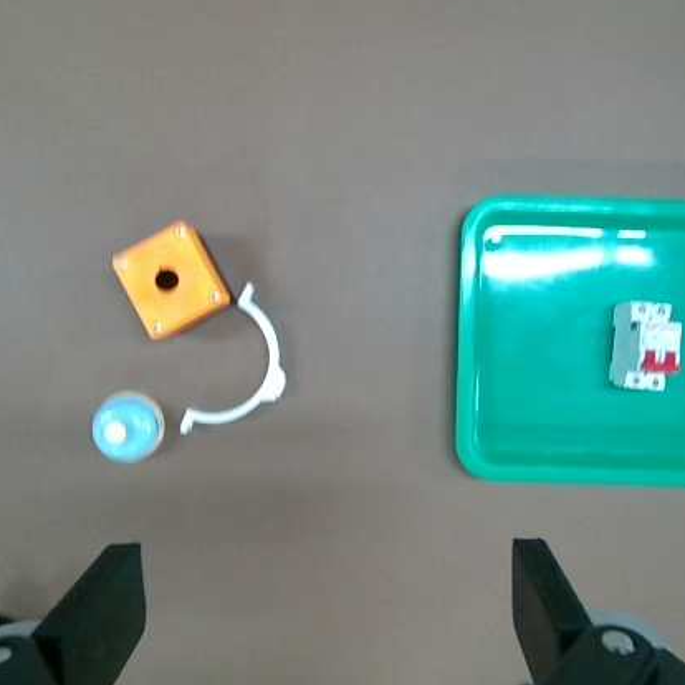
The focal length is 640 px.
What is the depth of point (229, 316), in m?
0.62
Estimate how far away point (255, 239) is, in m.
0.62
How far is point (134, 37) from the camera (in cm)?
62.0
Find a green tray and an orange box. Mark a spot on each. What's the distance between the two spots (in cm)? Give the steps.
Green tray: at (548, 260), depth ≈ 61.6 cm
Orange box: at (172, 283), depth ≈ 56.4 cm
Gap across the image ≈ 34.6 cm
Depth gap = 61.6 - 56.4 = 5.2 cm
Distance = sqrt(gap across the image^2 + depth gap^2) = sqrt(34.6^2 + 5.2^2) = 35.0 cm
